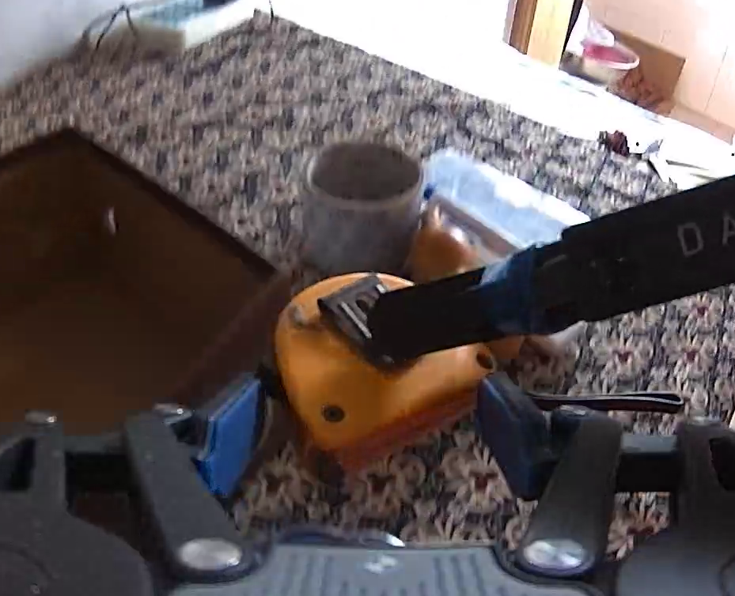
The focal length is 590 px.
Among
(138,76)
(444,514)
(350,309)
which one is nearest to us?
(350,309)

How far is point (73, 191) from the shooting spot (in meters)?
0.33

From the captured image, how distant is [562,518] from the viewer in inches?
2.67

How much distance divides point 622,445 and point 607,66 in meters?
2.21

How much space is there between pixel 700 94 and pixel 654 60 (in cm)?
27.4

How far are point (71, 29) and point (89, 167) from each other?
1.485 feet

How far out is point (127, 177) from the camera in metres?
0.30

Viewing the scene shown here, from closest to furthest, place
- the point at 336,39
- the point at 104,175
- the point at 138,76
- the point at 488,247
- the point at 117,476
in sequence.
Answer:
the point at 117,476 → the point at 104,175 → the point at 488,247 → the point at 138,76 → the point at 336,39

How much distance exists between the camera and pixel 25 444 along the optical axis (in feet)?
0.28

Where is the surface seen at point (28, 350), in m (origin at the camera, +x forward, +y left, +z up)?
(0.325, 0.212, -0.037)

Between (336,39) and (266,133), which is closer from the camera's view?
(266,133)

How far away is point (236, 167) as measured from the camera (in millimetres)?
480

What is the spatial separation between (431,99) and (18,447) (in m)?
0.57

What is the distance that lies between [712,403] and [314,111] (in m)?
0.44

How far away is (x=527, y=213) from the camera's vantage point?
397 millimetres

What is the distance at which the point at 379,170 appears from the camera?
41.8 cm

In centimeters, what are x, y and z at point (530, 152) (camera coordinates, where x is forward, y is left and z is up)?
(52.8, -15.4, 13.6)

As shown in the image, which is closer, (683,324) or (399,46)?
(683,324)

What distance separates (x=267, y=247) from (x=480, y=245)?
0.15 meters

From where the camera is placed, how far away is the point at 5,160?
29.3 centimetres

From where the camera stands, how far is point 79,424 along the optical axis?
11.55 inches

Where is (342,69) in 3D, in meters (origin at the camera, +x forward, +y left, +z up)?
(0.641, 0.029, 0.262)

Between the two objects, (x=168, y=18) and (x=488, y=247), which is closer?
(x=488, y=247)
